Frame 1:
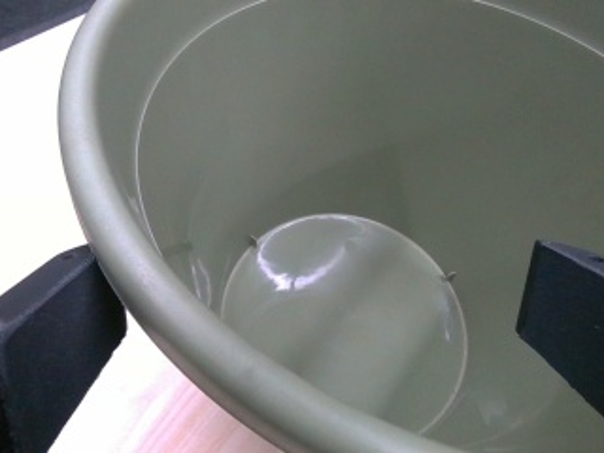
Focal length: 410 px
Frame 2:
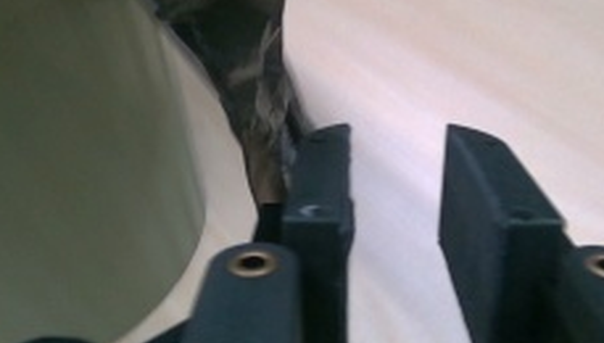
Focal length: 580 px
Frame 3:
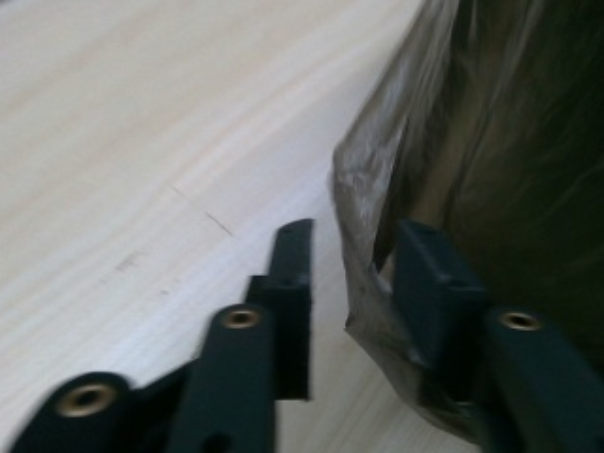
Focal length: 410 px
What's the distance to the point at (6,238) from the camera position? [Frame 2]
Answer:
approximately 20.3 centimeters
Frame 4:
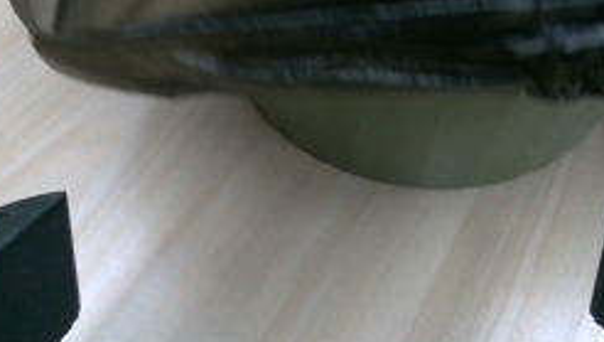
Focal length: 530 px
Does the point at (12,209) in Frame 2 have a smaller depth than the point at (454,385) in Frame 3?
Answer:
nope
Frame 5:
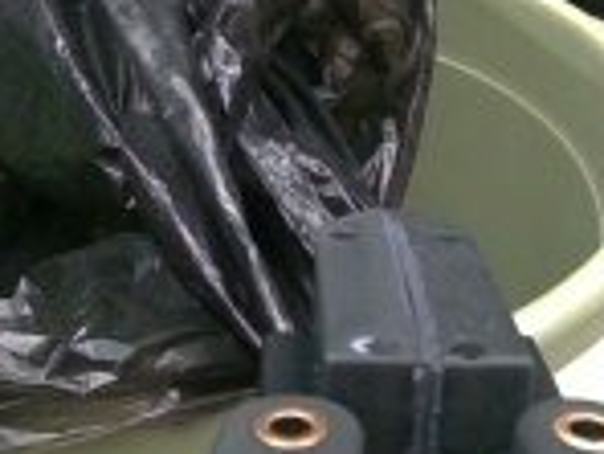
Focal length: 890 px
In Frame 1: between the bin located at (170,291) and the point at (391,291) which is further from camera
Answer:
the point at (391,291)
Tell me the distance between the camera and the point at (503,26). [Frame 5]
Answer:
approximately 26.7 centimeters
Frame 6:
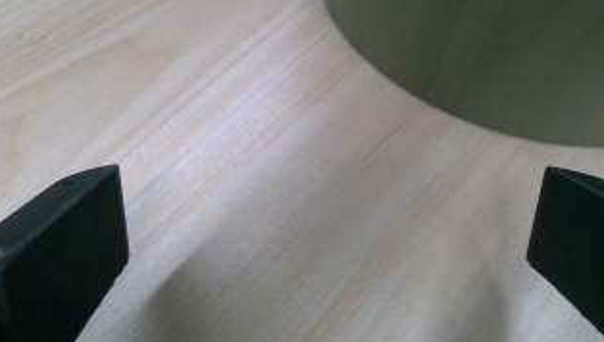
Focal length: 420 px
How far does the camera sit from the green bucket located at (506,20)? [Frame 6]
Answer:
approximately 9.5 centimeters
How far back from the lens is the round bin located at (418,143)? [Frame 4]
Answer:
approximately 17.6 centimeters
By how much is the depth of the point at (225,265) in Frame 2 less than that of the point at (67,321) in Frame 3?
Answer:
12.0 centimeters
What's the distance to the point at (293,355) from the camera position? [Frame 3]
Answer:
approximately 8.0 centimeters
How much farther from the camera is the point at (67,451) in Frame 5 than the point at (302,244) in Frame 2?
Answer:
3.6 centimeters
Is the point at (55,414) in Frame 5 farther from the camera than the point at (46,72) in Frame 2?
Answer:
nope
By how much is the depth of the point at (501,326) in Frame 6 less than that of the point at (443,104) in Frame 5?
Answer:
18.1 centimeters
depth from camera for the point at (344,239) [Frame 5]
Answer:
approximately 10.1 centimeters
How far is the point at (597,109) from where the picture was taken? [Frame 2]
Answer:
approximately 32.4 centimeters
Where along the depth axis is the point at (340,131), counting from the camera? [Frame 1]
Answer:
approximately 19.7 centimeters
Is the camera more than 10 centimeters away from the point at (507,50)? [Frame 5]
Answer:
yep
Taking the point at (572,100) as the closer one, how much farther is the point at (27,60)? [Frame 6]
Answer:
approximately 3.2 centimeters
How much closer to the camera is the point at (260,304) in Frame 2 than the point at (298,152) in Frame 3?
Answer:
17.1 centimeters
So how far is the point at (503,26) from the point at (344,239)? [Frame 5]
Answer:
approximately 18.5 centimeters
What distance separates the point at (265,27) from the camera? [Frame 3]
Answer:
approximately 29.3 centimeters
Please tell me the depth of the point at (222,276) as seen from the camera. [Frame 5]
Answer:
approximately 11.4 centimeters
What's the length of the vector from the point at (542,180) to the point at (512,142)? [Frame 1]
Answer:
approximately 2.1 centimeters
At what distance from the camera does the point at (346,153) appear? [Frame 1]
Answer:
approximately 20.3 centimeters
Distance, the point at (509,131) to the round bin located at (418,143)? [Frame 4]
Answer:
approximately 2.8 centimeters
